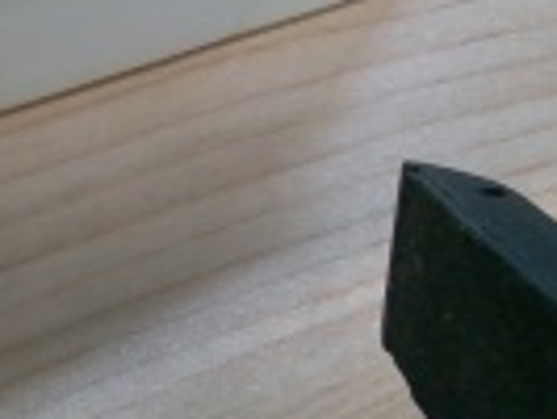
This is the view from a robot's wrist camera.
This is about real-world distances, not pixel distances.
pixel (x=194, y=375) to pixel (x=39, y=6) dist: 5.3 cm.
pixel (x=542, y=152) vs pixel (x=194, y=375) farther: Pixel (x=542, y=152).
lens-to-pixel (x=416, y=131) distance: 15.9 cm.
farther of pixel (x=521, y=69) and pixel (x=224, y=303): Pixel (x=521, y=69).
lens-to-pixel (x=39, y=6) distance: 10.9 cm.
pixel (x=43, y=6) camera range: 11.0 cm.
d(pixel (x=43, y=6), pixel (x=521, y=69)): 9.6 cm.
